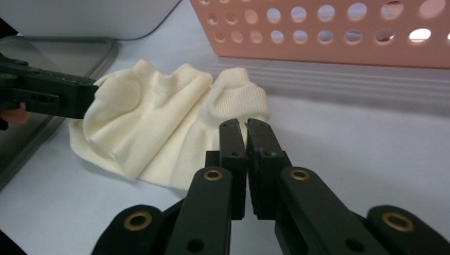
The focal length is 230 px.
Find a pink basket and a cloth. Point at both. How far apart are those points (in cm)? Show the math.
Pink basket: at (363, 32), depth ≈ 12.5 cm
Cloth: at (145, 134), depth ≈ 14.0 cm
Offset across the image ≈ 13.6 cm
Depth offset = 14.0 - 12.5 = 1.5 cm
Straight-line distance = sqrt(offset across the image^2 + depth offset^2) = sqrt(13.6^2 + 1.5^2) = 13.7 cm
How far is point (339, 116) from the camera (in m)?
0.13
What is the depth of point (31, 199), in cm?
17.0
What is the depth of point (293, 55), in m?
0.16
